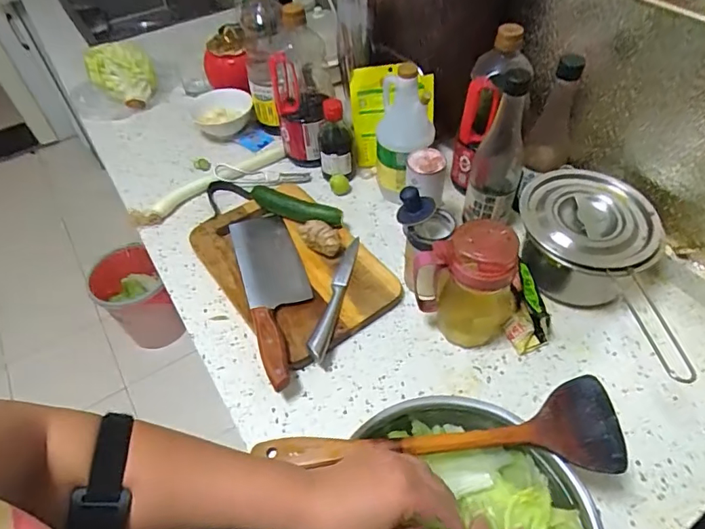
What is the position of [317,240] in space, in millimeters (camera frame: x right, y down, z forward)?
(-50, -34, 677)

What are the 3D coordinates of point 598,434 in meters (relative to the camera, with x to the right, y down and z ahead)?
(0.228, 0.157, 0.439)

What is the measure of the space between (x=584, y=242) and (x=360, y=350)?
31.4 centimetres

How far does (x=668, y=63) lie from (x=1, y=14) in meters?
2.000

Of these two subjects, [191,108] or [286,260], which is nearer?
[286,260]

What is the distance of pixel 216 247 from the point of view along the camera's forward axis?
727mm

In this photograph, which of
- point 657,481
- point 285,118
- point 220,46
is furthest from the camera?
point 220,46

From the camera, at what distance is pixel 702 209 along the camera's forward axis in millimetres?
599

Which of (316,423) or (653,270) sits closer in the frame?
(316,423)

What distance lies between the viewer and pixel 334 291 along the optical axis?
649mm

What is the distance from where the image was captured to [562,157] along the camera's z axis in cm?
71.5

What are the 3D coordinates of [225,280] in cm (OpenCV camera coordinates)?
(-18.2, 2.3, 68.0)

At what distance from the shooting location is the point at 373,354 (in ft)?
2.015

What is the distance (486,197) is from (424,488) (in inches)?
16.62

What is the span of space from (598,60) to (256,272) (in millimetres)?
543

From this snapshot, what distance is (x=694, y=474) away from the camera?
50.2cm

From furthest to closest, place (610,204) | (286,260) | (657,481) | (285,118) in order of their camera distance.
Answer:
(285,118)
(286,260)
(610,204)
(657,481)

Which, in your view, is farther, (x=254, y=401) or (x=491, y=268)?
(x=254, y=401)

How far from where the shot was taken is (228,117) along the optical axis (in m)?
0.904

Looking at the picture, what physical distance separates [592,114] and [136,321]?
127.5 centimetres

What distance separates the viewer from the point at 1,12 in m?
1.609

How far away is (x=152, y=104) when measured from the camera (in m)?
0.992

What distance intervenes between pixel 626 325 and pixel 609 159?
237 mm
